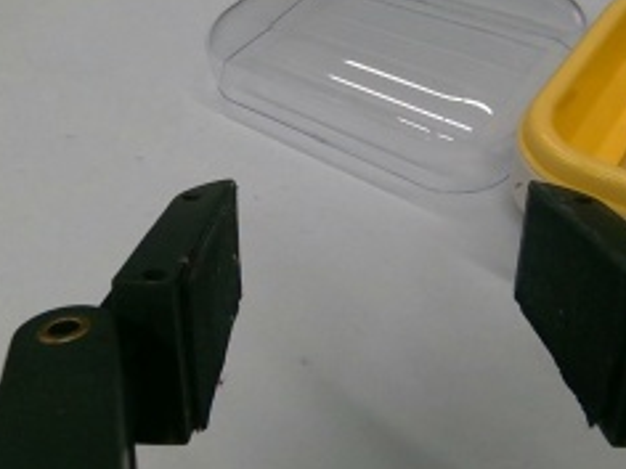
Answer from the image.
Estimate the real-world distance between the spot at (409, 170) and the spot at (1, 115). 17.8 cm
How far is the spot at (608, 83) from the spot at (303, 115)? 10.6 cm
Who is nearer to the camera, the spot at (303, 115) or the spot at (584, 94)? the spot at (584, 94)
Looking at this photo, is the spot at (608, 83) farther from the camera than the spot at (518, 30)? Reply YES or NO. NO
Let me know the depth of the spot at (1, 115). 24.8 cm
